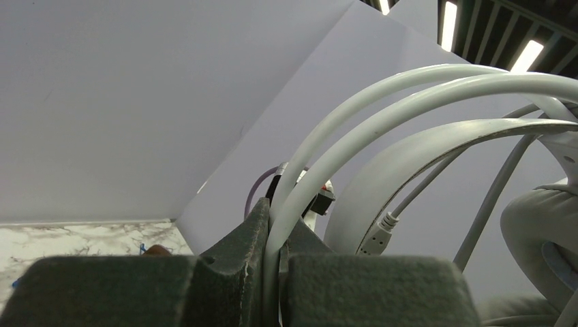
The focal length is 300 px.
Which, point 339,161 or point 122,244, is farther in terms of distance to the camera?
point 122,244

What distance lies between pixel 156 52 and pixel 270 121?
1.408 ft

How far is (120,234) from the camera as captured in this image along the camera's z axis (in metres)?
0.824

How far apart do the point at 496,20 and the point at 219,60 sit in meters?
3.044

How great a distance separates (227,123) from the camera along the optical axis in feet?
2.908

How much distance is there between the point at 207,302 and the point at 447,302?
29mm

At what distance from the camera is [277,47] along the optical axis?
0.796 meters

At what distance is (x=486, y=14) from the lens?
8.781 ft

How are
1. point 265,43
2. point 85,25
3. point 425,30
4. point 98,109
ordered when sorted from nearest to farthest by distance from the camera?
point 85,25
point 98,109
point 265,43
point 425,30

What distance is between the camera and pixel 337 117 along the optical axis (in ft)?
0.400

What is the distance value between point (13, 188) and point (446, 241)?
0.972 m

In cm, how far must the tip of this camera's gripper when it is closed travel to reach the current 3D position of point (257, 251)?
6.7

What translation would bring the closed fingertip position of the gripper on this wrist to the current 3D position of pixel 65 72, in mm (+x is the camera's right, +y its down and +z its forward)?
(-387, -183, 358)

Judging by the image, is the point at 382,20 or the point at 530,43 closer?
the point at 382,20

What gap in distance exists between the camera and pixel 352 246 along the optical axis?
0.110 meters

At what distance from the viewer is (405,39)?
81.0cm

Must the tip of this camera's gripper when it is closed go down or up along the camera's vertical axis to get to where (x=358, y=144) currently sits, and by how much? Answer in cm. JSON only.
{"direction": "up", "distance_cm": 2.6}

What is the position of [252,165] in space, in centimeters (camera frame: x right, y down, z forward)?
(-12.8, -0.5, 96.2)

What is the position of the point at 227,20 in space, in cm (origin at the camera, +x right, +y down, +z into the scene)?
(-14.1, -31.9, 64.0)

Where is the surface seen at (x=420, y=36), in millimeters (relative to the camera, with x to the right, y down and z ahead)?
(348, -354, 794)

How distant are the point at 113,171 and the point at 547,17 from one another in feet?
10.657

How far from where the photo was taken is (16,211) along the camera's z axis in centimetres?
63.4

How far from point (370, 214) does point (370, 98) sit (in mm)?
48

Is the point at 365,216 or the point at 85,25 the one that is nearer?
the point at 365,216

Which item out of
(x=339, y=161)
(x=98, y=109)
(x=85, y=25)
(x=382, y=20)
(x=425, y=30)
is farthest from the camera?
(x=425, y=30)

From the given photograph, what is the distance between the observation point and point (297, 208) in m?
0.092

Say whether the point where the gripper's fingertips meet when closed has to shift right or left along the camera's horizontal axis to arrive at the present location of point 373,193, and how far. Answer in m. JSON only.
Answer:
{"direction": "right", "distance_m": 0.039}
